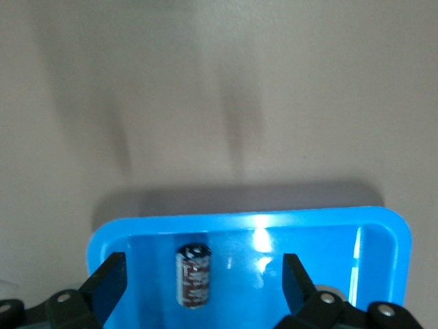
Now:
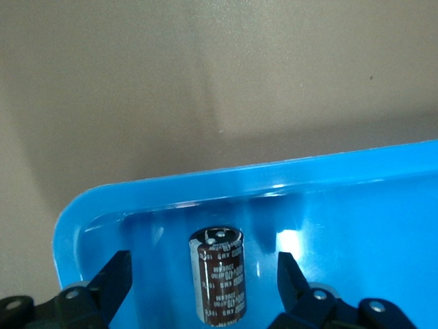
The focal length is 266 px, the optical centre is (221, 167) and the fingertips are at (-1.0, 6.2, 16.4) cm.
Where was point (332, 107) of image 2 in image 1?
[278, 173]
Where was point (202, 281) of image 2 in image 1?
[182, 280]
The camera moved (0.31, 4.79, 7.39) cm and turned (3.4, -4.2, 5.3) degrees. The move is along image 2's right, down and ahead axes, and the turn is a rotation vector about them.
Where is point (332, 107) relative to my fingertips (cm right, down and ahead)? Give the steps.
Same point in image 1: (278, 173)
Lens distortion: small
Corrected for the turn = (278, 173) rotated by (-3.4, 4.2, -5.3) degrees = (300, 183)
Shift in y = 183 - 107 = 76 px
Pixels from centre = 183 - 167 = 16 px
Depth = (focal length × move down - pixels from centre × move ahead) / shift = (266 × 4.79 - 16 × 7.39) / 76 = (1274.14 - 118.24) / 76 = 1155.9 / 76 = 15.2 cm
Right of the camera = (x - centre x) × depth / focal length = (332 - 221) × 15.2 / 266 = 6.3 cm
Down from the camera = (y - centre y) × depth / focal length = (107 - 167) × 15.2 / 266 = -3.4 cm
Offset = (right, down, depth) - fingertips = (6.3, -3.4, 15.2) - (-1.0, 6.2, 16.4) = (7.3, -9.6, -1.2) cm
Would the fingertips close on that exact spot? no
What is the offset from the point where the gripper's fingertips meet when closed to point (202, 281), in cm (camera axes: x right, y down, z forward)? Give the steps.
Same point in image 1: (182, 280)
Lens distortion: small
Corrected for the turn = (182, 280) rotated by (-3.4, 4.2, -5.3) degrees = (212, 301)
Shift in y = 301 - 281 = 20 px
Pixels from centre = 301 - 167 = 134 px
Depth = (focal length × move down - pixels from centre × move ahead) / shift = (266 × 4.79 - 134 × 7.39) / 20 = (1274.14 - 990.26) / 20 = 283.88 / 20 = 14.2 cm
Right of the camera = (x - centre x) × depth / focal length = (202 - 221) × 14.2 / 266 = -1.0 cm
Down from the camera = (y - centre y) × depth / focal length = (281 - 167) × 14.2 / 266 = 6.1 cm
Offset = (right, down, depth) - fingertips = (-1.0, 6.1, 14.2) - (-1.0, 6.2, 16.4) = (0.0, -0.1, -2.2) cm
Would the fingertips close on that exact spot? yes
